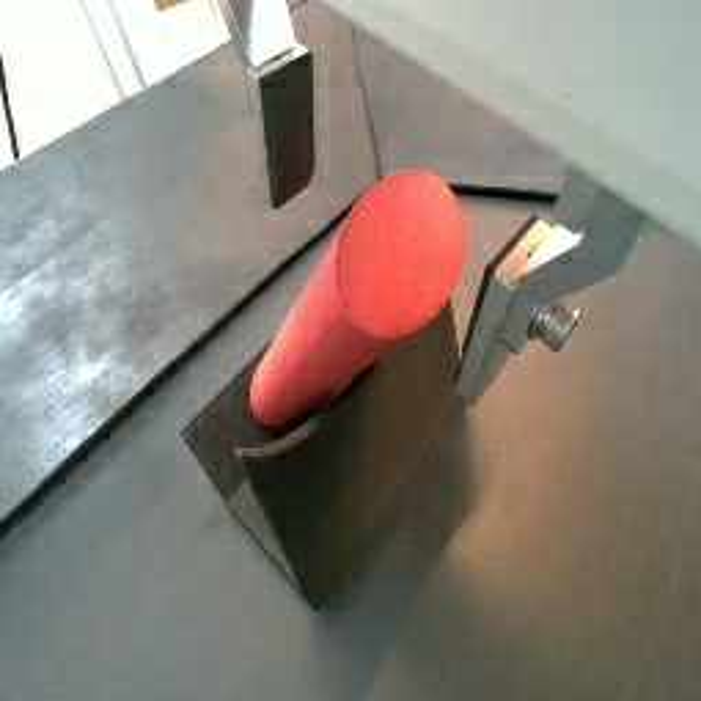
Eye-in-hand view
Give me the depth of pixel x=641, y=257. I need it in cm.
26.8cm.
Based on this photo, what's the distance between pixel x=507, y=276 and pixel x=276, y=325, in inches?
10.5in.
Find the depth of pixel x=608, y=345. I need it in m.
0.232m.
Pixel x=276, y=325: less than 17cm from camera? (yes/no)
No.
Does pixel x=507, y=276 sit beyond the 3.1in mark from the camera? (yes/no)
Yes.
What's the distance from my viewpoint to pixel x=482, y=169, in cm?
38.3cm.
